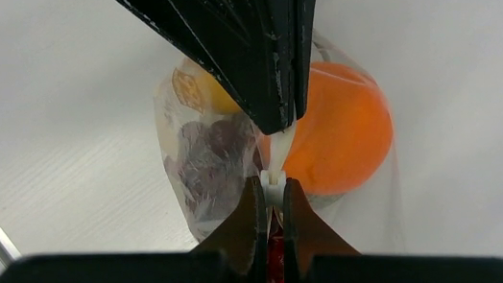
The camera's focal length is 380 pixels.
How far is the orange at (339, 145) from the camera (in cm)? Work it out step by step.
Actual size ~ 6.6 cm
Edges: (327, 194), (359, 72)
Apparent size = sqrt((359 - 327)**2 + (194 - 72)**2) = 126 px
Depth = focal length * actual size / apparent size = 380 * 6.6 / 126 = 19.9 cm
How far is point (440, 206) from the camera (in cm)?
39.1
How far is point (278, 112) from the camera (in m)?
0.124
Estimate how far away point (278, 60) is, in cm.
10.9
